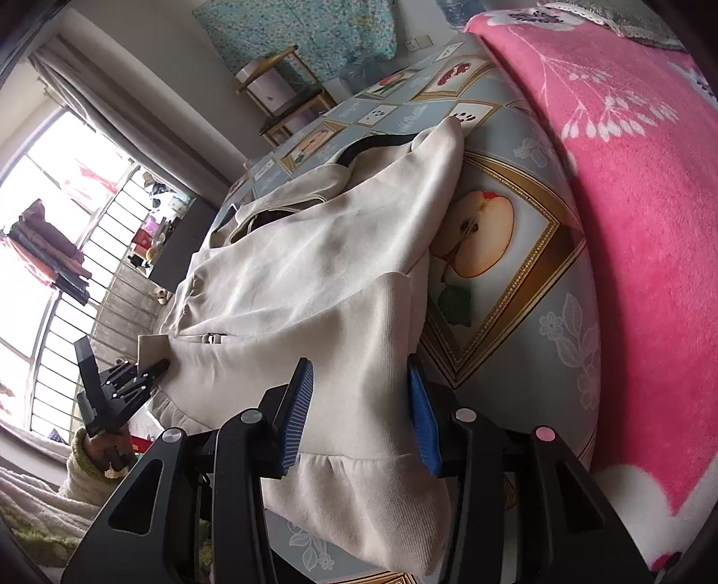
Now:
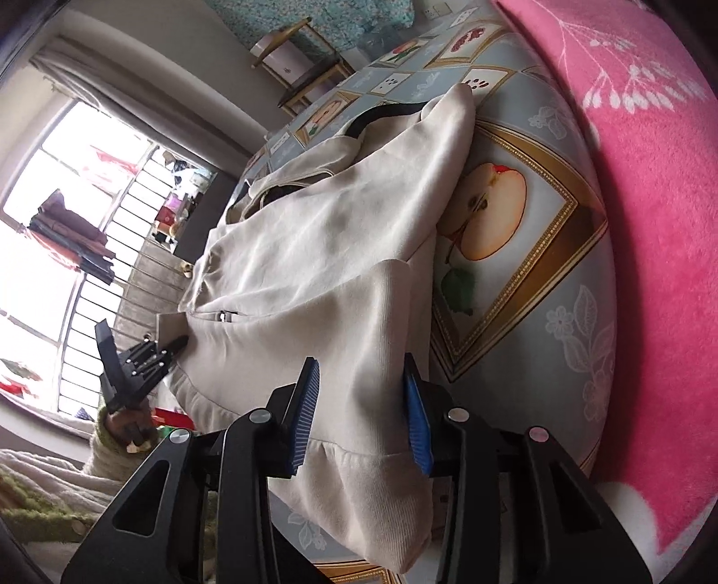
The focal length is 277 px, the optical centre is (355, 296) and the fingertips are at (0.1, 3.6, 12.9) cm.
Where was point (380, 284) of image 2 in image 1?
[383, 294]
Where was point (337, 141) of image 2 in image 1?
[328, 169]
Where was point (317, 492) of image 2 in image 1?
[326, 506]
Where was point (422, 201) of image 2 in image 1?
[416, 224]
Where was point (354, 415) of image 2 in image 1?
[365, 423]
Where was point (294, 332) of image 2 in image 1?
[292, 349]
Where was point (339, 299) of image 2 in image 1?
[343, 313]
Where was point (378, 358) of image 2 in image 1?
[384, 362]
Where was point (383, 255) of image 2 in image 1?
[383, 271]
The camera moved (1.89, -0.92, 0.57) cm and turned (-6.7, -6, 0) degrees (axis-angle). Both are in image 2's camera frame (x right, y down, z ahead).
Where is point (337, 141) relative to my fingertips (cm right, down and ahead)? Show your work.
In image 1: (328, 169)
Lens distortion: large, but it mostly cancels out here
With the camera's turn undone = (328, 169) rotated by (6.7, 6, 0) degrees = (356, 128)
Shift in x = 356 - 337 = 19 px
Pixels from centre = 356 - 355 = 1 px
Depth = (focal length * move right - pixels from centre * move ahead) / shift = (277 * 1.89 - 1 * 0.57) / 19 = (523.53 - 0.57) / 19 = 522.96 / 19 = 27.5 cm
Right of the camera ≈ -2.1 cm
Down from the camera ≈ -17.5 cm
From the fingertips = (right, down, depth) - fingertips = (-2.1, -17.5, 27.5) - (0.1, 3.6, 12.9) = (-2.2, -21.1, 14.6) cm
Between the fingers? no
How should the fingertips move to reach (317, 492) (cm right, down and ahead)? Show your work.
In image 1: (326, 506)
Lens distortion: large, but it mostly cancels out here
With the camera's turn undone = (326, 506) rotated by (6.7, 6, 0) degrees = (356, 458)
Shift in x = 356 - 317 = 39 px
Pixels from centre = 356 - 355 = 1 px
Depth = (focal length * move right - pixels from centre * move ahead) / shift = (277 * 1.89 - 1 * 0.57) / 39 = (523.53 - 0.57) / 39 = 522.96 / 39 = 13.4 cm
Right of the camera ≈ -2.3 cm
Down from the camera ≈ 11.6 cm
From the fingertips = (right, down, depth) - fingertips = (-2.3, 11.6, 13.4) - (0.1, 3.6, 12.9) = (-2.4, 8.0, 0.5) cm
Between the fingers? no
